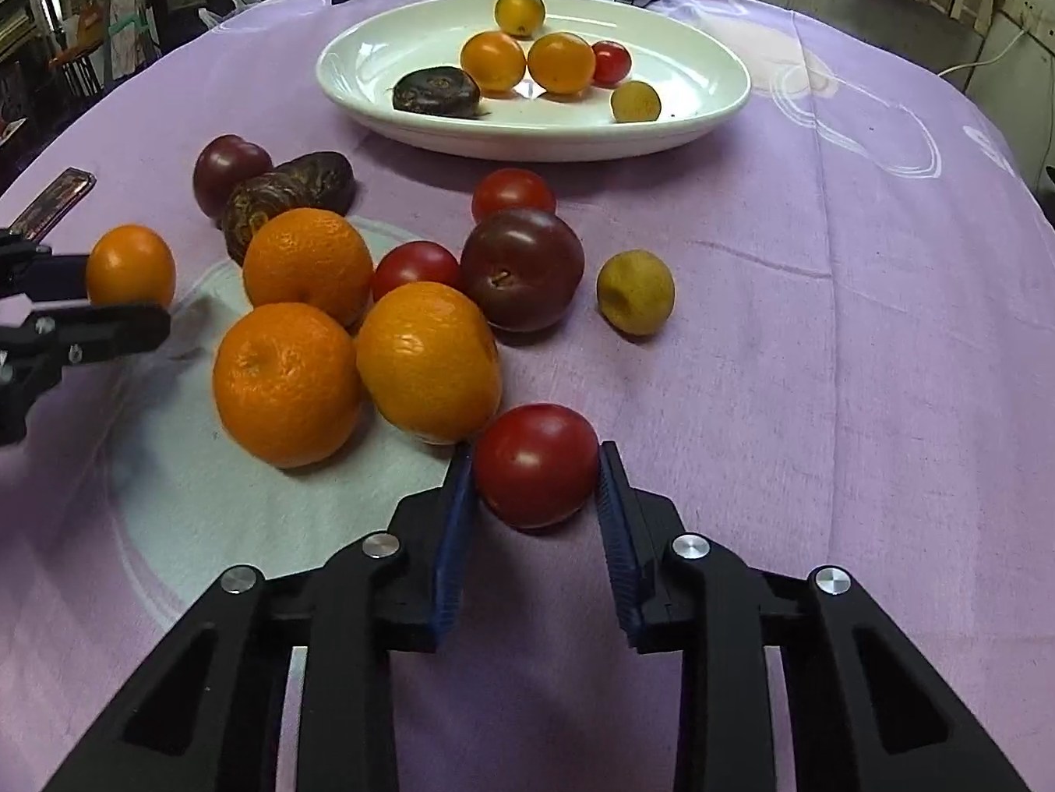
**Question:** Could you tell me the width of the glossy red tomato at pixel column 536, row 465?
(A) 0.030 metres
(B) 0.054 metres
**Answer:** A

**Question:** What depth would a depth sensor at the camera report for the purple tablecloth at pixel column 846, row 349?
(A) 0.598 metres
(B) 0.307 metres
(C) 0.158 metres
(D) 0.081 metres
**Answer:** C

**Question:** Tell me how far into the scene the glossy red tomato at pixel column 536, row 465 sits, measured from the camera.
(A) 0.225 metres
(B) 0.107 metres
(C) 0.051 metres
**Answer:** B

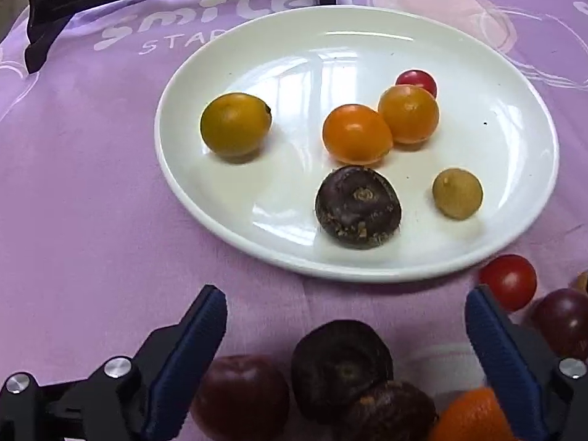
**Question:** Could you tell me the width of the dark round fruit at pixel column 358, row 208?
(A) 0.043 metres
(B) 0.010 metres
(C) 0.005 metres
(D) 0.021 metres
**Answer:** A

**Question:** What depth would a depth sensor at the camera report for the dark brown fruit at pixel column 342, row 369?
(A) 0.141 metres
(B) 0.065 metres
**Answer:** A

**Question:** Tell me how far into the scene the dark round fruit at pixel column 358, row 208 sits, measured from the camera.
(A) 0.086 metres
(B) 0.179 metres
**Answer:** B

